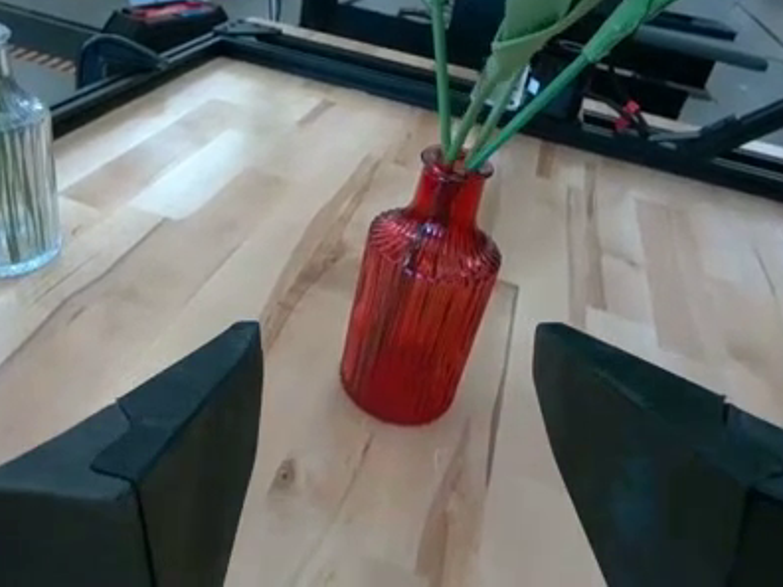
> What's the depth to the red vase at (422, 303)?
Roughly 27 centimetres.
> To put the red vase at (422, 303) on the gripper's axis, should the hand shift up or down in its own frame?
Down.
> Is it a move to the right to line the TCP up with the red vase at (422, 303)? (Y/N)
Y.
